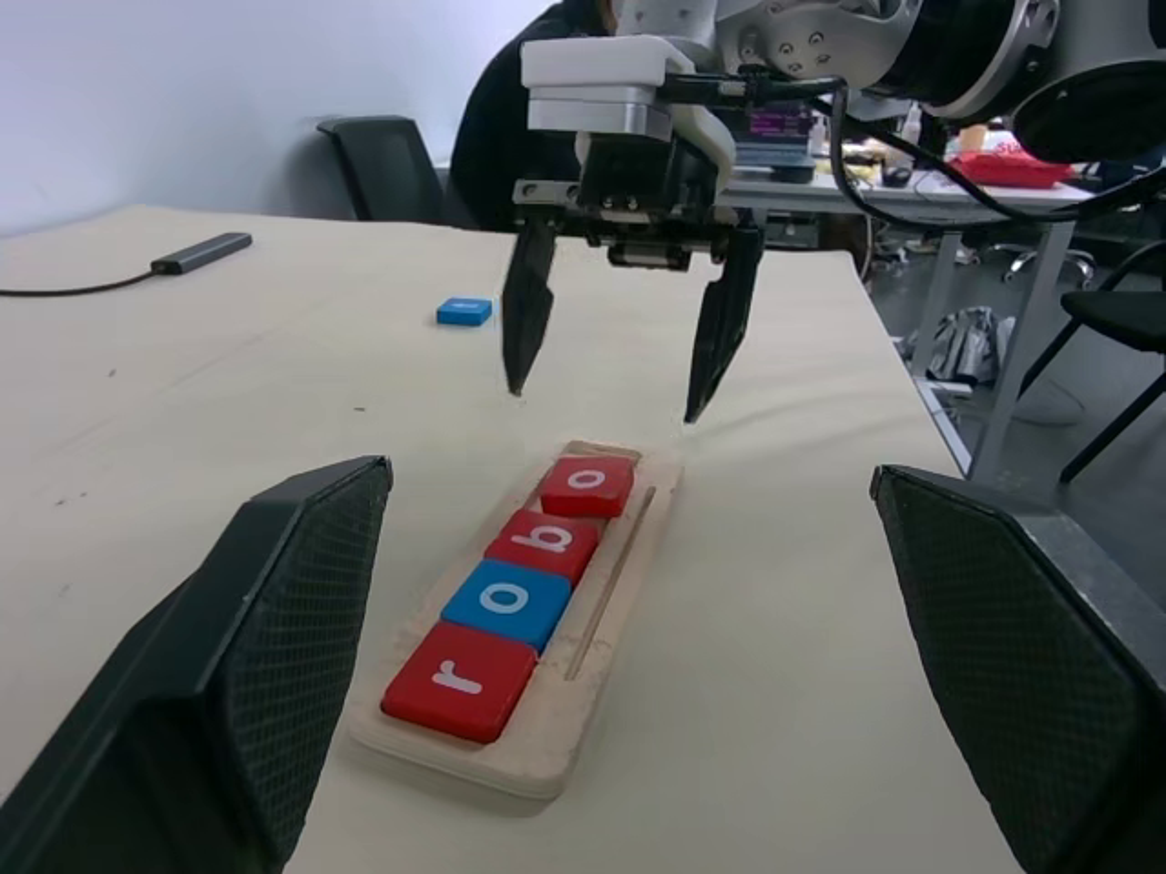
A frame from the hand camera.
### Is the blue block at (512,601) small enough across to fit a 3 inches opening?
Yes

